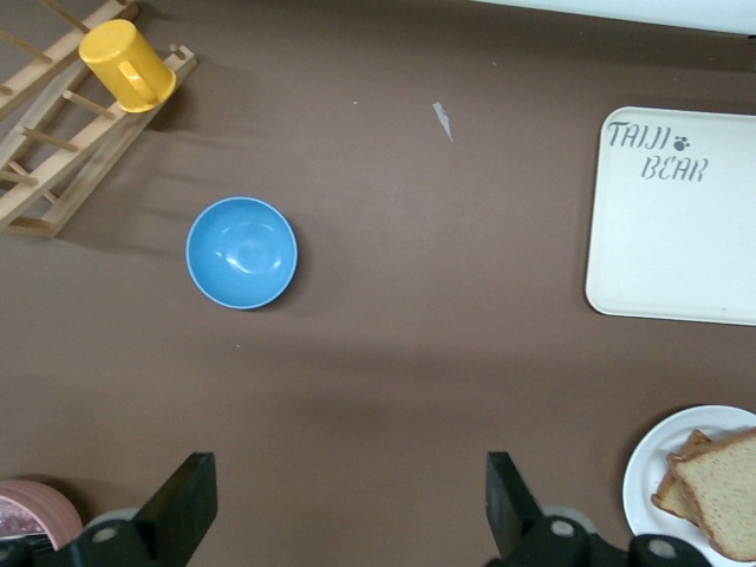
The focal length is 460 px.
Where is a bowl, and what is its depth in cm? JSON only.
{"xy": [240, 241], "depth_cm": 58.3}
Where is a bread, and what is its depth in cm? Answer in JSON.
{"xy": [715, 473], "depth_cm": 54.8}
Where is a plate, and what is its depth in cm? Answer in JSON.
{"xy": [715, 419], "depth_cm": 57.9}
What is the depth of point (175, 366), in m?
0.611
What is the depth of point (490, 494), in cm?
14.3
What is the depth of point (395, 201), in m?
0.593
